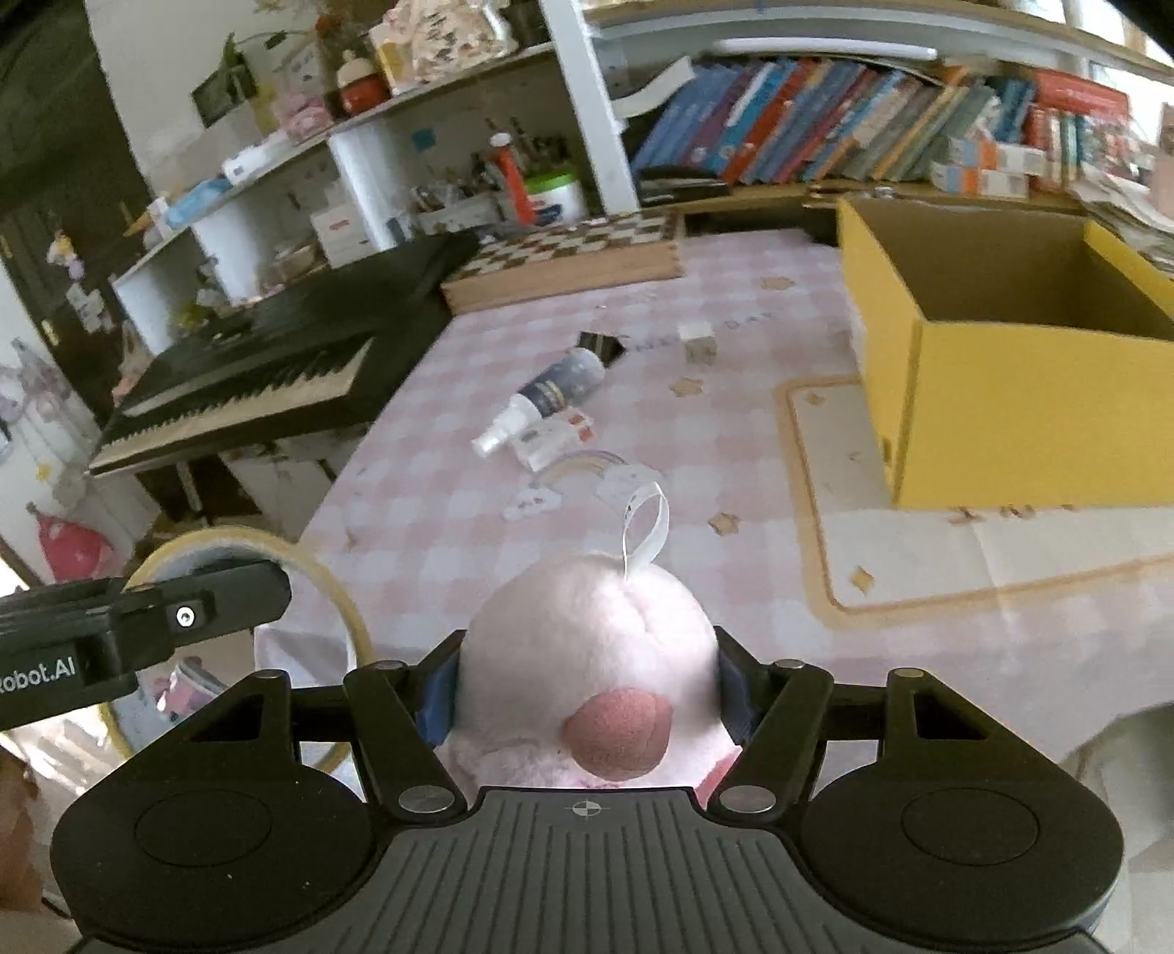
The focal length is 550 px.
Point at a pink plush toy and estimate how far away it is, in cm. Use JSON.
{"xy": [588, 674], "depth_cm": 9.5}
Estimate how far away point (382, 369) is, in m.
0.553
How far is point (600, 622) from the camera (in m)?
0.100
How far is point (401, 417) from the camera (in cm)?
49.4
